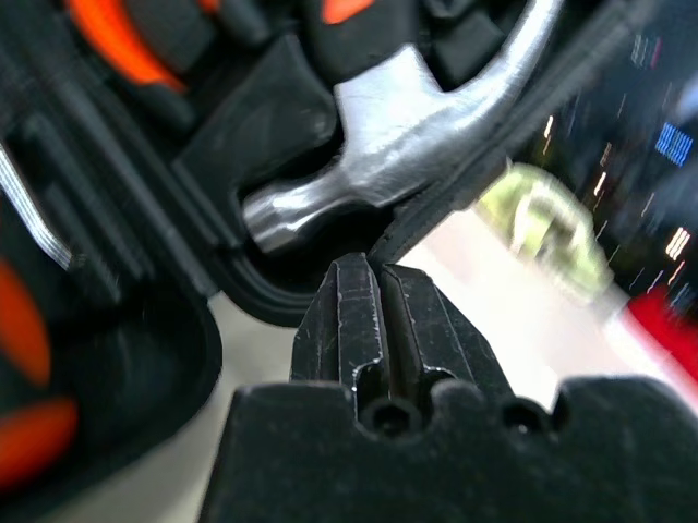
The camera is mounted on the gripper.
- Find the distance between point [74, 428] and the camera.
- ~4 inches.
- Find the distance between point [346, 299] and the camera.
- ~3 inches.
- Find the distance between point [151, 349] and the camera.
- ~5 inches.
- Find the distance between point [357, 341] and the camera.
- ~3 inches.
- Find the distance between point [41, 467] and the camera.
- ~4 inches.
